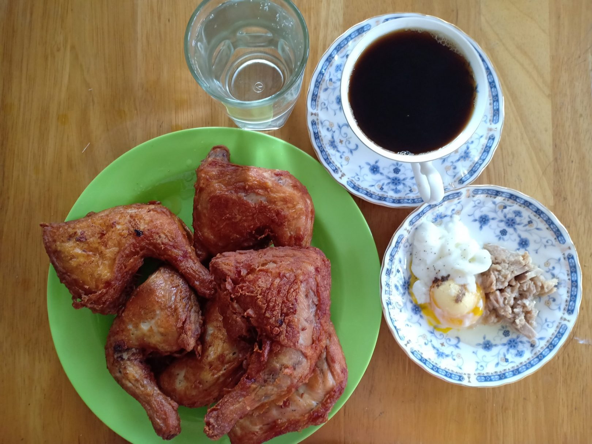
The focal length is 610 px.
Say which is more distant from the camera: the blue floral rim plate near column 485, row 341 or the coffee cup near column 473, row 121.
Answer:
blue floral rim plate
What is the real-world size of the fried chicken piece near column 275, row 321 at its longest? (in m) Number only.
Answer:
0.128
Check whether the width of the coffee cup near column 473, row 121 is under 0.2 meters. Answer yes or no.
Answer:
Yes
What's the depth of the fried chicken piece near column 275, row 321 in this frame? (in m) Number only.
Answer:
0.377
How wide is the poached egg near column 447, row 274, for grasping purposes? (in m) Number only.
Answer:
0.061
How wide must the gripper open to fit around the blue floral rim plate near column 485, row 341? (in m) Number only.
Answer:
0.155
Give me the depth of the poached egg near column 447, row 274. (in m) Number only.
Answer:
0.465
